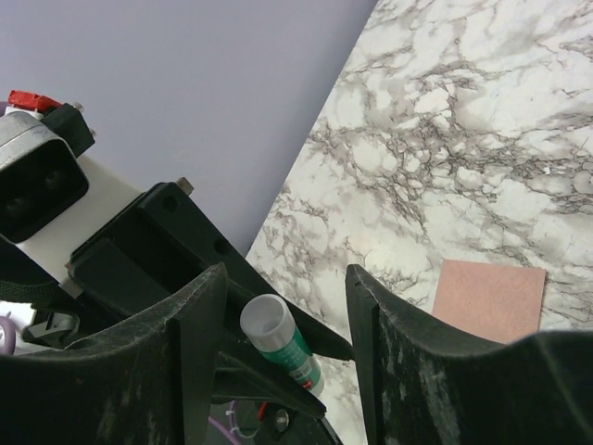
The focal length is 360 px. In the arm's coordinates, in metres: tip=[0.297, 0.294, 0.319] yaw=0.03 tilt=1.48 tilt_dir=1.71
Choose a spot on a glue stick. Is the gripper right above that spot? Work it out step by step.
Glue stick: pixel (283, 343)
Going straight down, the gripper lands at: (547, 365)
Gap right in the picture: about -0.007 m
Gap up in the picture: about -0.026 m, after correcting for the viewing angle (in raw pixels, the point is above the landing spot)
Picture right, in the arm's axes = (cos(yaw), sin(yaw)) = (cos(0.03), sin(0.03)) = (1.000, 0.030)
Picture up, in the arm's axes = (-sin(yaw), cos(yaw)) = (-0.030, 1.000)
Move = gap right * picture right + gap up * picture up = -0.007 * (1.000, 0.030) + (-0.026) * (-0.030, 1.000) = (-0.006, -0.026) m
Target = tip + move = (0.297, 0.294) + (-0.006, -0.026) = (0.291, 0.268) m
Distance to move = sqrt((-0.006)^2 + (-0.026)^2) = 0.027 m
Lined up (within 0.02 m)? 0.027 >= 0.02, so no
